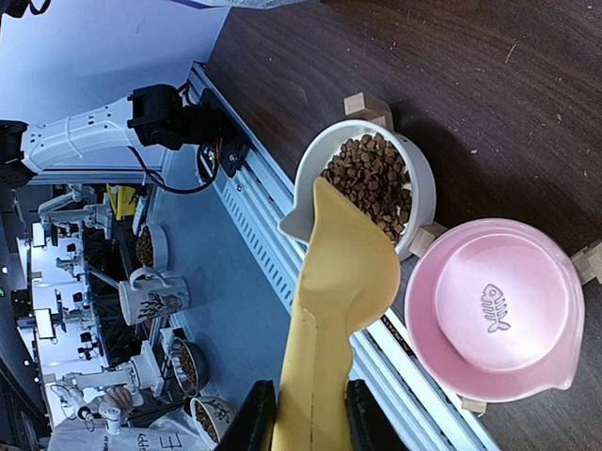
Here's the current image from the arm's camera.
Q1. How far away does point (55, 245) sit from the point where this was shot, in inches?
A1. 121.3 in.

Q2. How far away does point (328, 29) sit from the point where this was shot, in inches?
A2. 12.9 in.

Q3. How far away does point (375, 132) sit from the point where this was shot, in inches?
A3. 10.2 in.

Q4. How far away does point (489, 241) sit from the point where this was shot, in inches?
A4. 7.7 in.

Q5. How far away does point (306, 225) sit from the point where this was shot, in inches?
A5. 11.6 in.

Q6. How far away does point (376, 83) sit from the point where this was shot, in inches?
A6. 11.4 in.

